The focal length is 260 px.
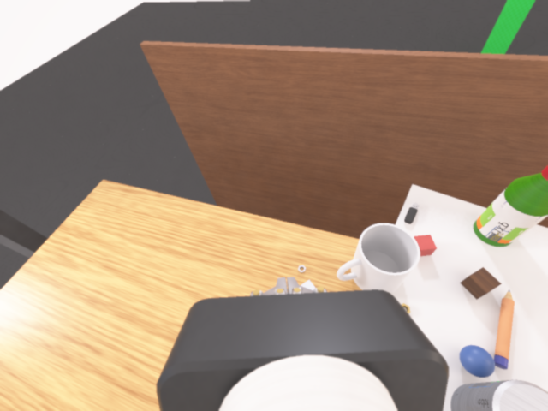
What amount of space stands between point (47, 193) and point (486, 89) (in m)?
2.612

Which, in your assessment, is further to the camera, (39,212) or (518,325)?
(39,212)

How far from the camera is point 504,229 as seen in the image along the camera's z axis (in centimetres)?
44.2

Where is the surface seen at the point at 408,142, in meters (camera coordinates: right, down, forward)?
(0.365, -0.170, 0.705)

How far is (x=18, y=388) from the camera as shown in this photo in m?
0.427

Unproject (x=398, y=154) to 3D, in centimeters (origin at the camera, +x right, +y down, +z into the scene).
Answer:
(35.7, -14.6, 74.6)

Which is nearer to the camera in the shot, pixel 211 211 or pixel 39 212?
pixel 211 211

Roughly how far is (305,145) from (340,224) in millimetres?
444

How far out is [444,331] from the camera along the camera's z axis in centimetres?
40.9

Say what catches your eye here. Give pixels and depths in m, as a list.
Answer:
- marker [504,331]: 0.387 m
- plug [411,213]: 0.526 m
- ball [477,360]: 0.352 m
- cube [480,282]: 0.414 m
- bottle [515,211]: 0.410 m
- mug [384,255]: 0.488 m

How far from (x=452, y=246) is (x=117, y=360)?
2.057 ft

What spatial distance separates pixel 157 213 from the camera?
0.615 m

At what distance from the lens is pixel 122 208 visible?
636mm

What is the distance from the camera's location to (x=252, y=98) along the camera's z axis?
0.761 m

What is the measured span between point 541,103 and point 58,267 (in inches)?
41.96

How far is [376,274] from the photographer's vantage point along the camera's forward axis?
0.389m

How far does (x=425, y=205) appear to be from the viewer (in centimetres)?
54.7

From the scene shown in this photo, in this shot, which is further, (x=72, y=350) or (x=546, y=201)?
(x=72, y=350)
